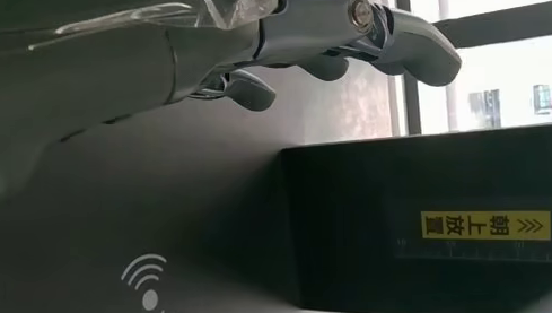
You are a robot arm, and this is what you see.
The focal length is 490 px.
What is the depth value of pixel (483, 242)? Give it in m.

0.327 m.

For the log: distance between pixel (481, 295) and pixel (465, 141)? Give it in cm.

11.2 cm.

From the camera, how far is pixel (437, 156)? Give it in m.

0.343 m.

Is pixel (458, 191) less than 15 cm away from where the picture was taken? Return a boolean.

False

